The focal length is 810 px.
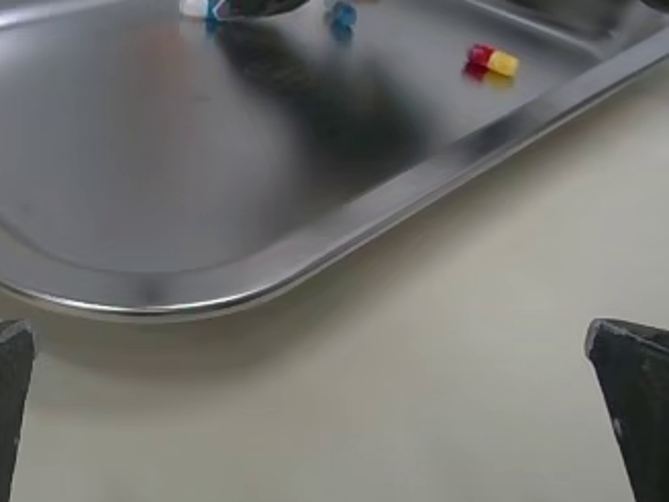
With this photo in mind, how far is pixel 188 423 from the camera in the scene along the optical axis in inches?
5.90

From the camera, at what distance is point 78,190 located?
0.205 metres

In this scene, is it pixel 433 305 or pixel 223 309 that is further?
pixel 433 305

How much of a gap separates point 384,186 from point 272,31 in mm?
145

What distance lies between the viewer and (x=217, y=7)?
31.7 cm

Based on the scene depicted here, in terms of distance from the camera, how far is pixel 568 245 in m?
0.221

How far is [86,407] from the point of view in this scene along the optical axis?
148 millimetres

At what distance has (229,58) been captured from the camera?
0.947ft

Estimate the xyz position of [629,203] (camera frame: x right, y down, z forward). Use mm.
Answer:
(85, -14, 244)

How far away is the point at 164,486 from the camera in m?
0.138

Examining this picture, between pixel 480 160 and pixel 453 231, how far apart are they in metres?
0.020

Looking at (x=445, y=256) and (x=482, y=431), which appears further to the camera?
(x=445, y=256)

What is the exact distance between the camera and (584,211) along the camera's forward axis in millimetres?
236

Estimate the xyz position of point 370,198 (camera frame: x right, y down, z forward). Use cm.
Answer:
(0.8, -1.2, 18.9)

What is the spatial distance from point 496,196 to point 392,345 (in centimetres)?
7.4

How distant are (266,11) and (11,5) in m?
0.098

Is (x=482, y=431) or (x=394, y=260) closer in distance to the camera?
(x=482, y=431)

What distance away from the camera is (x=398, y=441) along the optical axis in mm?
157

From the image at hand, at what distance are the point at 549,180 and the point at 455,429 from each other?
0.109 metres

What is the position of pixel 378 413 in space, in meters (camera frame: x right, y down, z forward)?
(0.008, 0.032, 0.161)

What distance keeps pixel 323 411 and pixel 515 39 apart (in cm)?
22.6
